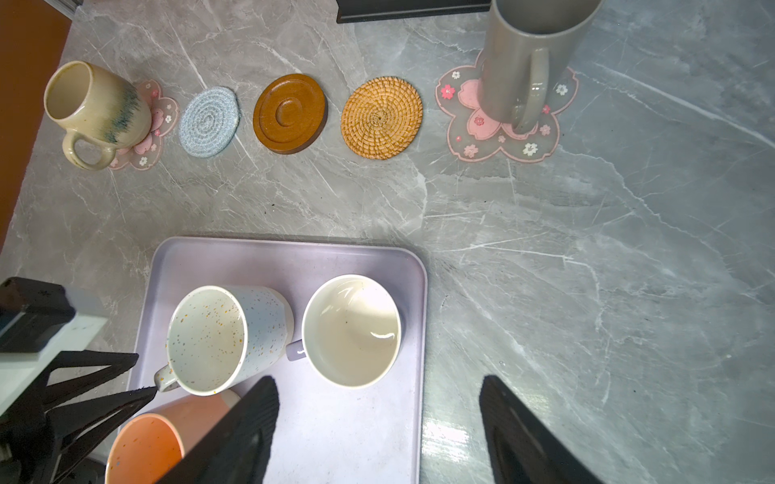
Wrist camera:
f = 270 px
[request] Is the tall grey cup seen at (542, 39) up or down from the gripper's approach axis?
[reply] up
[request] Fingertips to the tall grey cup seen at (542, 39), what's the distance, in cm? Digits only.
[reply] 25.2
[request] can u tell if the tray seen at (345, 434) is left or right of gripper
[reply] left
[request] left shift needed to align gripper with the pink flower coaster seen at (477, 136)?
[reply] no
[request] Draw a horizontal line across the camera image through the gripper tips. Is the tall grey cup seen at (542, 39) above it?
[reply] yes
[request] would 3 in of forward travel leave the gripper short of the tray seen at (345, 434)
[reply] yes
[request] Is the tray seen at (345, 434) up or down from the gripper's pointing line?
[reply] down
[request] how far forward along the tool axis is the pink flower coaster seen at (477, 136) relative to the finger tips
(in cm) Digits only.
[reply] 26.9
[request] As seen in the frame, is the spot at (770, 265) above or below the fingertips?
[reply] above
